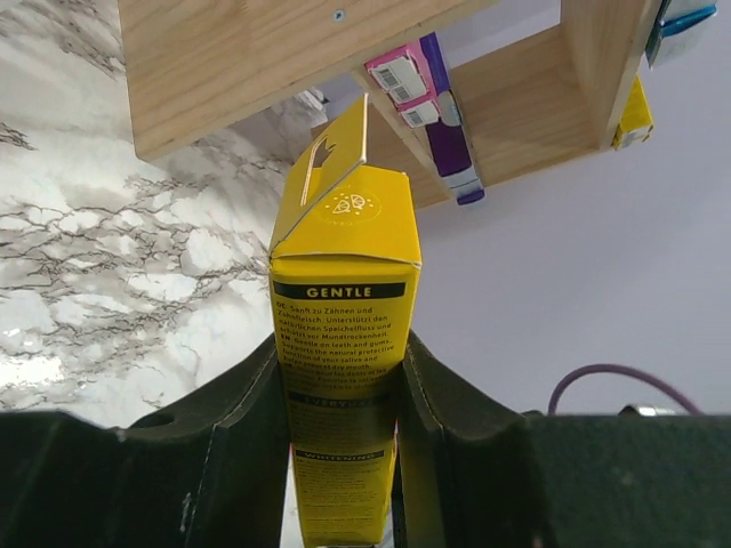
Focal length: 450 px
closer one (the spot at pixel x=637, y=338, the spot at pixel x=41, y=160) = spot at pixel x=41, y=160
front-most of the spot at pixel x=5, y=388, the spot at pixel x=360, y=255 = spot at pixel x=360, y=255
the spot at pixel x=208, y=190 farther than the spot at pixel x=440, y=509 by (m) = 0.41
